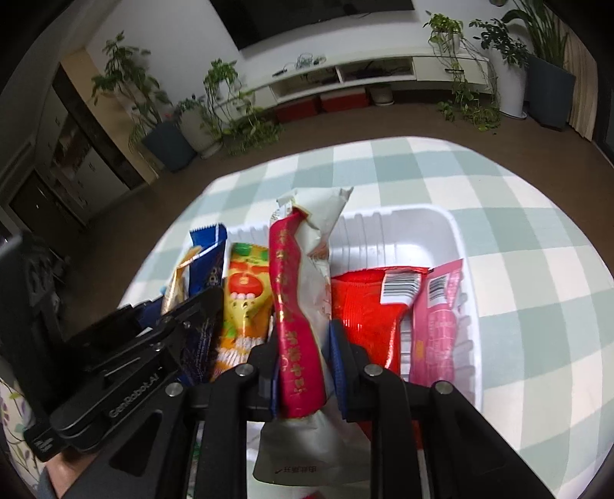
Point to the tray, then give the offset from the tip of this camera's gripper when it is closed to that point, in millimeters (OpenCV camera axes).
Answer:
(453, 230), offset (105, -63, 18)

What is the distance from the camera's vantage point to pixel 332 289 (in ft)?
0.492

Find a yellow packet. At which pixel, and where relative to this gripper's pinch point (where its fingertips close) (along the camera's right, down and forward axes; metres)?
(245, 292), offset (-0.041, -0.020, 0.019)

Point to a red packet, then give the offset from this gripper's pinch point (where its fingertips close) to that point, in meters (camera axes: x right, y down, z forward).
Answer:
[364, 307], offset (0.030, -0.014, -0.003)

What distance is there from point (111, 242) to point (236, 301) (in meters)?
2.694

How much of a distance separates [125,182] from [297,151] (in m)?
2.604

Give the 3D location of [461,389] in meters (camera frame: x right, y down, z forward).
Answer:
(0.082, 0.066, 0.094)

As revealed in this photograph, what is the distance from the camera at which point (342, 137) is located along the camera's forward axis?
1.227 meters

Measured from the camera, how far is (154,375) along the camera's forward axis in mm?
81

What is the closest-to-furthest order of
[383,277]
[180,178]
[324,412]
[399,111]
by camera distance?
[324,412]
[383,277]
[399,111]
[180,178]

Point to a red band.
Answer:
(295,307)

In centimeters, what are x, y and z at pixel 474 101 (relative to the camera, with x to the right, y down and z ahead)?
(107.1, -105.5, 93.0)

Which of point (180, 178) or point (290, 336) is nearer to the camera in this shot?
point (290, 336)

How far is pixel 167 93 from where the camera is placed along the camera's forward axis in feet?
4.709

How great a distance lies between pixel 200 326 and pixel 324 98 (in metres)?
1.792

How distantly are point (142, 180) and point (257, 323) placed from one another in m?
3.151

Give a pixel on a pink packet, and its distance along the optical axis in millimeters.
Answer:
(433, 318), 116 millimeters

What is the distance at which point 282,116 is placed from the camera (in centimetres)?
156.6

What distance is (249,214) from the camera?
0.928ft

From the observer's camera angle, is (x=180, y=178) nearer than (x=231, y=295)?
No

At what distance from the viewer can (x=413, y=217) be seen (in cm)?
17.4

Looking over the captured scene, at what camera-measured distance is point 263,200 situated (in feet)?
0.949
